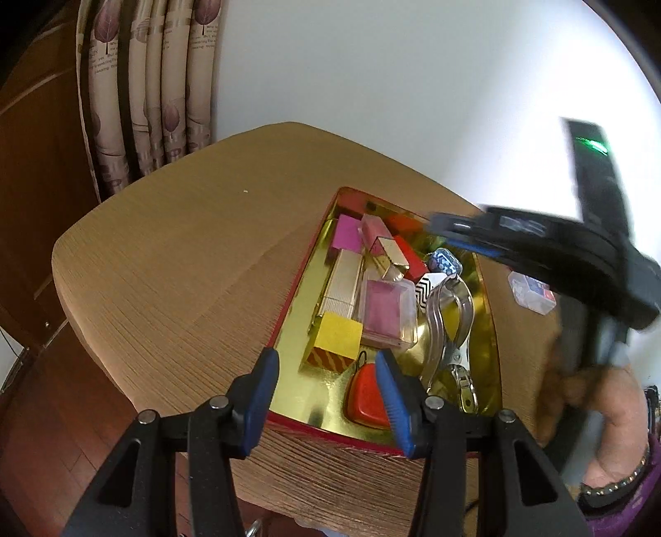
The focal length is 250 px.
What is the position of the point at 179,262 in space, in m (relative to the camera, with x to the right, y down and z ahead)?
(-0.137, -0.018, 0.203)

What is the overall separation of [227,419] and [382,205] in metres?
0.249

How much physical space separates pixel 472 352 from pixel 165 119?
800 millimetres

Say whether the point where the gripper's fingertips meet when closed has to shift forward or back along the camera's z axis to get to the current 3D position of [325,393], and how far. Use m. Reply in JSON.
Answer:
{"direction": "forward", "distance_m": 0.039}

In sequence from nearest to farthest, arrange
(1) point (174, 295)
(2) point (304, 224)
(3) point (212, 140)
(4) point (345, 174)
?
1. (1) point (174, 295)
2. (2) point (304, 224)
3. (4) point (345, 174)
4. (3) point (212, 140)

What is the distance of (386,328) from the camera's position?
19.7cm

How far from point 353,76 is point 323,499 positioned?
67.1 centimetres

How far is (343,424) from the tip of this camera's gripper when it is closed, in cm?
7.0

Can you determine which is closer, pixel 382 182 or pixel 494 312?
pixel 494 312

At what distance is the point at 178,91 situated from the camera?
42.8cm

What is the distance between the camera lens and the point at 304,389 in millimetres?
168

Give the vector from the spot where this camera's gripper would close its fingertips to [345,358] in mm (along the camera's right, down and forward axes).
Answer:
(10, 15, 30)

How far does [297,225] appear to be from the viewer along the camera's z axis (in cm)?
27.4

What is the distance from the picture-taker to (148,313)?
0.165 meters

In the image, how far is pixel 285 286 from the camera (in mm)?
219

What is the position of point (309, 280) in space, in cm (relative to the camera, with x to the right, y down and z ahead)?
(-1.8, -0.2, 22.6)

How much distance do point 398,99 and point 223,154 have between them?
14.76 inches

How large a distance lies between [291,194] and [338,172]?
119 mm

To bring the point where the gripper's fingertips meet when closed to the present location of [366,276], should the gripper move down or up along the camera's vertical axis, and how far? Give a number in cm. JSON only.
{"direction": "up", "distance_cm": 4.0}

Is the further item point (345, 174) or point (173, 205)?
point (345, 174)

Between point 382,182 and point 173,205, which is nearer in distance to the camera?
point 173,205

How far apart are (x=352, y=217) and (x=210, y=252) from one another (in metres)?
0.152

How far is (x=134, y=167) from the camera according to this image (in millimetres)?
480

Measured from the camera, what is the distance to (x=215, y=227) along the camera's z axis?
0.240 meters

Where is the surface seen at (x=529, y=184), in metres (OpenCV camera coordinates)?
(0.429, -0.212, 0.392)

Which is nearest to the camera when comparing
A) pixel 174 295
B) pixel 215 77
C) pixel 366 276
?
pixel 174 295

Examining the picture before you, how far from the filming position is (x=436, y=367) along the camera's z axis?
18.0 centimetres
